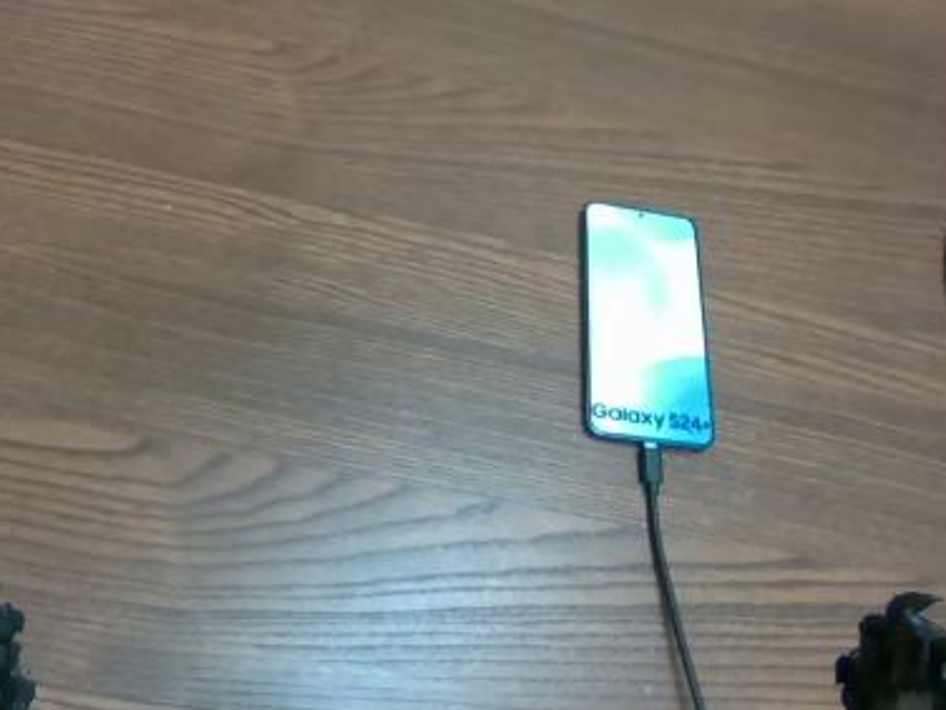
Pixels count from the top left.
From the tips of the fingers, how far is it to the phone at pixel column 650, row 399?
39.5 cm
